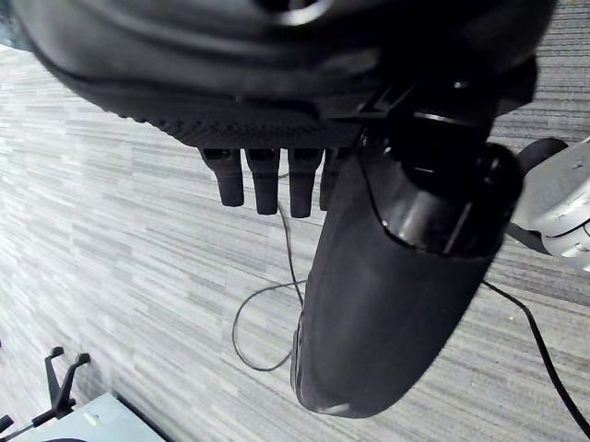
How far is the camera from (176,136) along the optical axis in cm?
7.8

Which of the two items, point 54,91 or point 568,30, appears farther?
point 54,91

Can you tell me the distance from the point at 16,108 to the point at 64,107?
0.61 metres

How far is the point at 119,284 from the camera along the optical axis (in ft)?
4.10

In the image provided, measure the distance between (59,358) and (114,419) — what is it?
2.619 ft

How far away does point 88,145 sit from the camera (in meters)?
1.18

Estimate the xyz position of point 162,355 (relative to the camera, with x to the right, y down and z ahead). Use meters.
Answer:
(-0.593, 0.502, 1.162)

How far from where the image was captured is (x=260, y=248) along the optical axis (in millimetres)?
810

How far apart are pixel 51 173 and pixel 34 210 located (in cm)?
37.1

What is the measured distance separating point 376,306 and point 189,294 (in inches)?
41.54

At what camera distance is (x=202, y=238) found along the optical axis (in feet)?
3.04

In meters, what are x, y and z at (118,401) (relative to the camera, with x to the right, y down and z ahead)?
(-0.941, 0.834, 1.407)

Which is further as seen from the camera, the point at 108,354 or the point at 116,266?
the point at 108,354

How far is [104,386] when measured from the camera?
1501 millimetres

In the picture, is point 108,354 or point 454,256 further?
point 108,354

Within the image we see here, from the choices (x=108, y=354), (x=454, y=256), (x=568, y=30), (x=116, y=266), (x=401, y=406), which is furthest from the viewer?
(x=108, y=354)

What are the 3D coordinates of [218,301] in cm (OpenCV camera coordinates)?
(-29.5, 22.5, 93.5)

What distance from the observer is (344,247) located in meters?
0.07

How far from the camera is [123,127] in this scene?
103.9cm

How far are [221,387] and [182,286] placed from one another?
383mm

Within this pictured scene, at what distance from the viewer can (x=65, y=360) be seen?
5.665 feet

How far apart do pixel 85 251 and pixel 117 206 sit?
414 mm

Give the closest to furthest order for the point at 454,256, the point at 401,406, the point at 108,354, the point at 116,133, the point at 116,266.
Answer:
the point at 454,256, the point at 401,406, the point at 116,133, the point at 116,266, the point at 108,354
